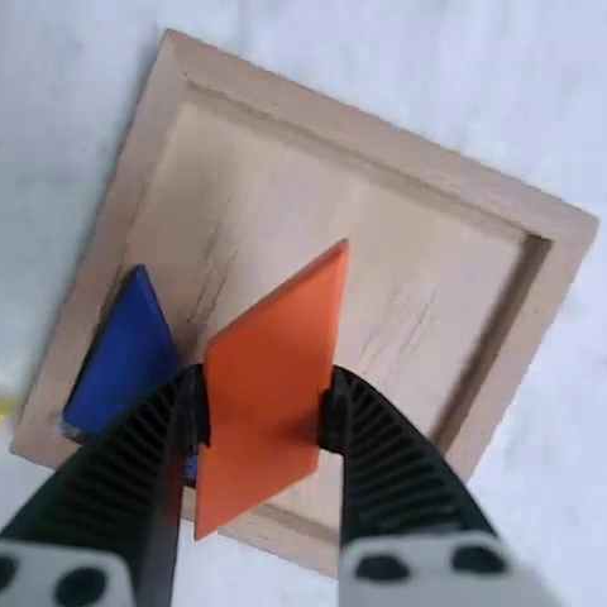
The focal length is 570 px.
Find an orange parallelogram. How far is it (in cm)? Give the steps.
Pixel: (267, 363)
Endpoints: (205, 379), (320, 396)
Span in pixels = √((320 - 205)² + (396 - 379)²) = 116 px
Actual span ≈ 2.5 cm
Distance = focal length · actual span / span in pixels = 570 · 2.5 / 116 = 12.3 cm
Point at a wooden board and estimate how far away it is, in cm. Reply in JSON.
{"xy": [248, 170], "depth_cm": 15.4}
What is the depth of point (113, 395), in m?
0.16
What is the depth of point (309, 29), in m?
0.15
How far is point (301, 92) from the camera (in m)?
0.15
